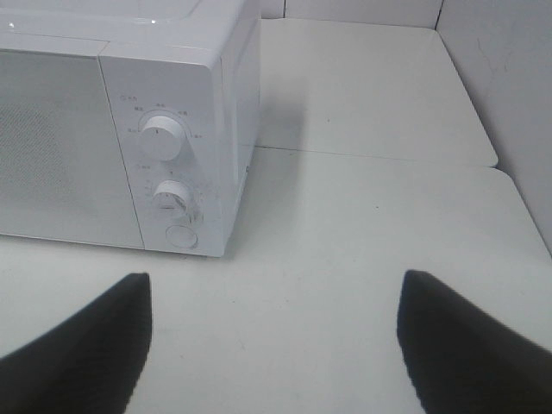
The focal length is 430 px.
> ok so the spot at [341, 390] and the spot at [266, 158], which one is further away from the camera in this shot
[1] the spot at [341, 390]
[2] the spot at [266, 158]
2
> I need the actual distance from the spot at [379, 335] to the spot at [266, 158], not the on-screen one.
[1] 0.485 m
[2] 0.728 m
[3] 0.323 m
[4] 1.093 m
3
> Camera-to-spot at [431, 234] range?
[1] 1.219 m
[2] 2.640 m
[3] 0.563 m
3
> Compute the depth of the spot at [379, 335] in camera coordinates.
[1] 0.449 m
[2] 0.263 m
1
